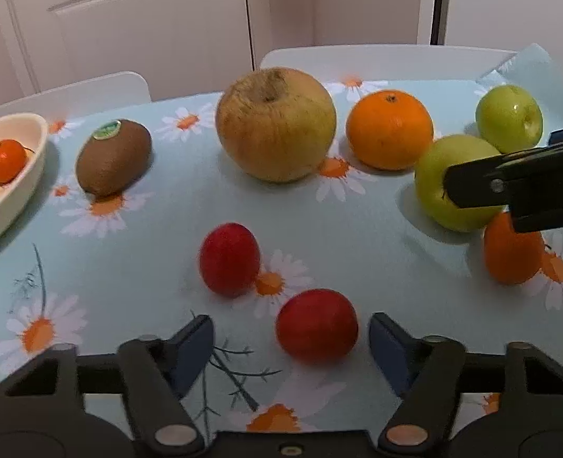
Tell me how far into the scene pixel x=10, y=363 sits, measured from the camera. Measure in inches. Roughly is fine. Format: JSON
=> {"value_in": 6}
Estimate the camera's range to pixel x=444, y=99. Measure in inches. Roughly is fine. Format: JSON
=> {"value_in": 13}
Along the viewing direction, how far away is pixel x=418, y=335 in inches? Roughly is fine. Format: JSON
=> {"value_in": 7}
Pixel x=405, y=238 nearer to the lens than pixel x=79, y=347? Format: JSON
=> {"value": false}
Checking: how far is pixel x=196, y=312 from my camera right now in inches? Roughly is fine. Format: JSON
=> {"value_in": 7}
